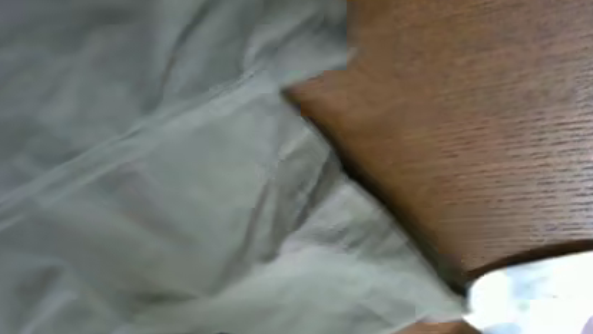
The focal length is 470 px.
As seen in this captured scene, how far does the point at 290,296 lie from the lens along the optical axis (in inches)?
8.66

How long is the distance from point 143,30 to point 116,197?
0.085 metres

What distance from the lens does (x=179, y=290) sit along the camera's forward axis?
243 mm

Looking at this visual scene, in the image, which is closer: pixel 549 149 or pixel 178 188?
pixel 549 149

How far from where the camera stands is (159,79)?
173 mm

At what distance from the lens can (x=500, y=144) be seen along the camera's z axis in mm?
143

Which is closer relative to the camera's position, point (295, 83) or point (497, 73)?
point (497, 73)

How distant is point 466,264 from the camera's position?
17.5 centimetres

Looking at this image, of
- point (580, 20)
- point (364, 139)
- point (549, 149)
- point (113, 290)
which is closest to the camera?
point (580, 20)

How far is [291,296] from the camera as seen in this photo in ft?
0.721

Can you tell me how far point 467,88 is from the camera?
13.7 cm

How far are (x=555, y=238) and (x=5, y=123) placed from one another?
0.228 meters

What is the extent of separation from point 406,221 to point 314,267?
50 millimetres

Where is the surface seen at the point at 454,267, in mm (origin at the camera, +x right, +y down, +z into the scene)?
(63, 40, 178)

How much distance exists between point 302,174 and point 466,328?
0.101 meters

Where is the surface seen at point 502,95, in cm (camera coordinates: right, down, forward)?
(6.2, -2.2, 13.5)

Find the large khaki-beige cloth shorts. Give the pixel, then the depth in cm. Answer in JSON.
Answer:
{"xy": [103, 220], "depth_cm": 23.1}

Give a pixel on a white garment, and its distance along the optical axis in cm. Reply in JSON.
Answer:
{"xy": [547, 313], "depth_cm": 17.2}

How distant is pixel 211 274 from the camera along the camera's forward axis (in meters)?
0.227
